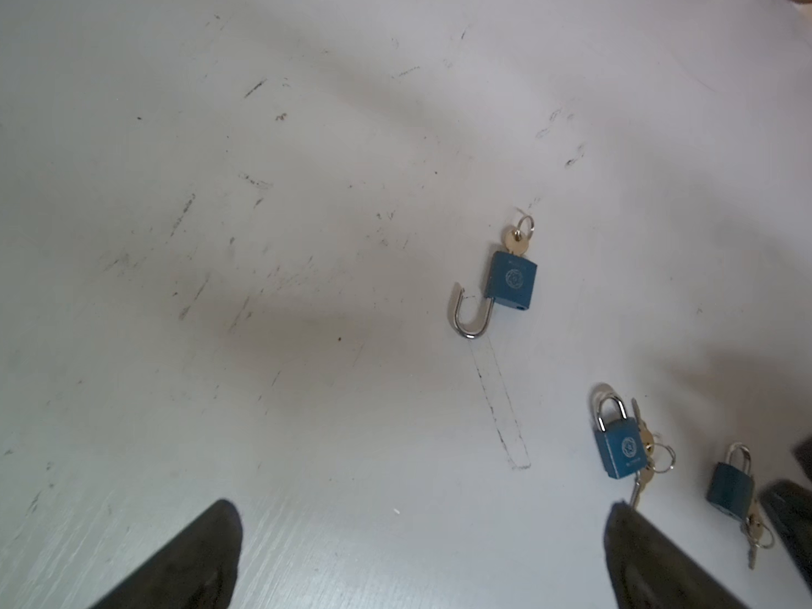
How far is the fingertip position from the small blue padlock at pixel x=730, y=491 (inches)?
9.0 inches
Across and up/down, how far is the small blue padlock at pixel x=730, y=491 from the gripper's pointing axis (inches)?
7.3 inches to the right; 3.9 inches down
